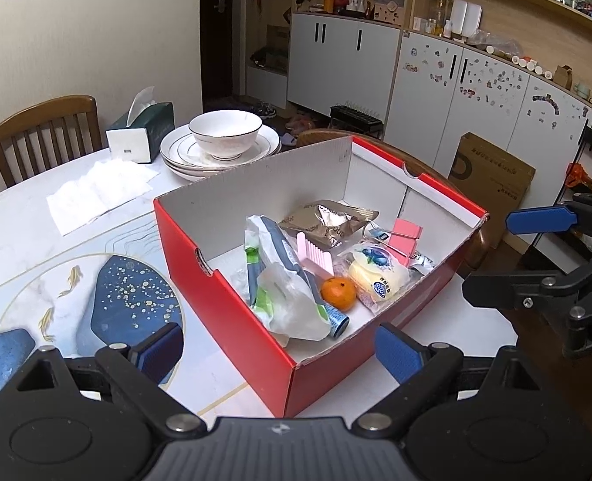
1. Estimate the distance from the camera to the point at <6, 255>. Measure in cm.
33.9 centimetres
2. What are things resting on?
A white patterned table
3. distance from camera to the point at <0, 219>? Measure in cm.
39.6 centimetres
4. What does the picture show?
Robot gripper fingers are around an open box holding an orange fruit and assorted packets, with stacked dishes and tissues nearby.
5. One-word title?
Clutter
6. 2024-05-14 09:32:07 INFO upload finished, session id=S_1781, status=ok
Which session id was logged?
The logged session id is S_1781.
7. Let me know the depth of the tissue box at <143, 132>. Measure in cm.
50.1 centimetres
